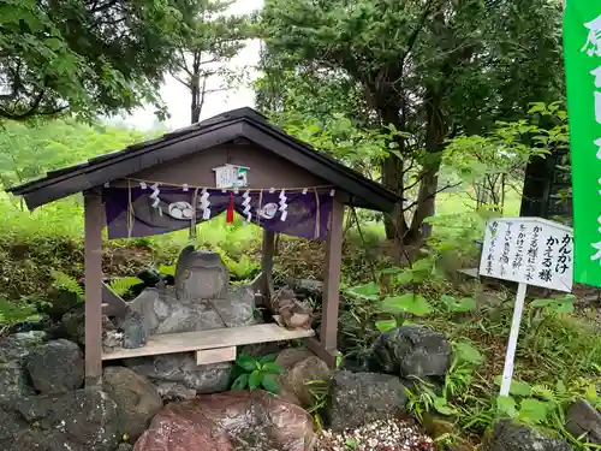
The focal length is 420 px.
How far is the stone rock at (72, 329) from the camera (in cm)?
446.1
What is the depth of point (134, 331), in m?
4.043
